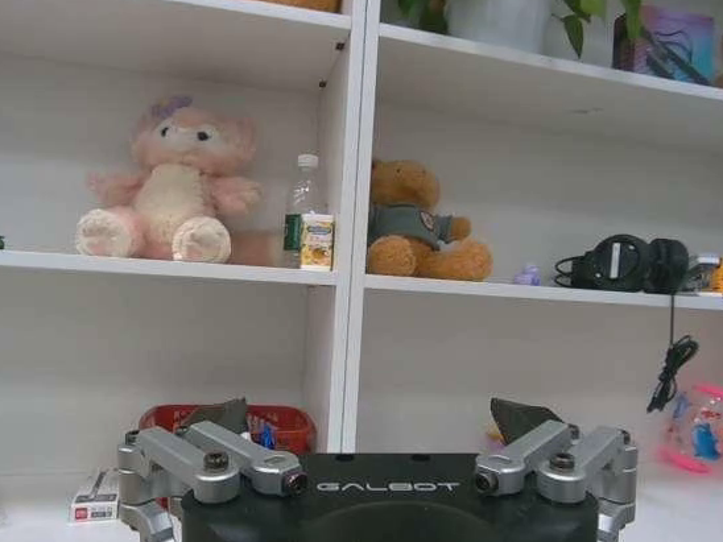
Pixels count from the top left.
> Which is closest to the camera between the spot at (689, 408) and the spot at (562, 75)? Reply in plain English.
the spot at (562, 75)
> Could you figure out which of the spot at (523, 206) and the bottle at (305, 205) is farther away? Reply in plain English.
The spot at (523, 206), by depth.
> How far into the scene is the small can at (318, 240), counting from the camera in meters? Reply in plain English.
Somewhere near 0.715m.
